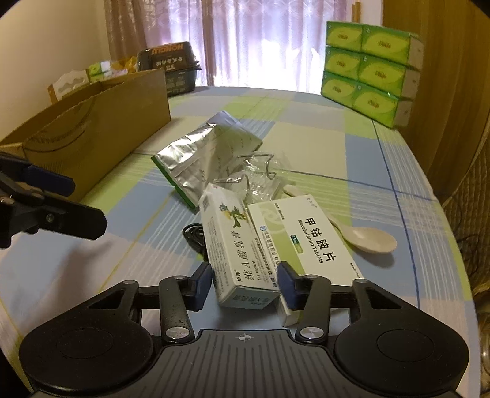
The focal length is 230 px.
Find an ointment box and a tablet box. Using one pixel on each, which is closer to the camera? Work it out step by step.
Ointment box: pixel (234, 249), depth ≈ 14.0 cm
Tablet box: pixel (309, 239), depth ≈ 19.4 cm
Depths: 14.0 < 19.4
Answer: ointment box
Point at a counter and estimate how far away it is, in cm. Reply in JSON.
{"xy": [321, 129], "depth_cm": 42.8}
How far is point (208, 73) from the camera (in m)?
1.39
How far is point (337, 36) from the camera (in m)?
0.45
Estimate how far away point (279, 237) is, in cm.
19.7
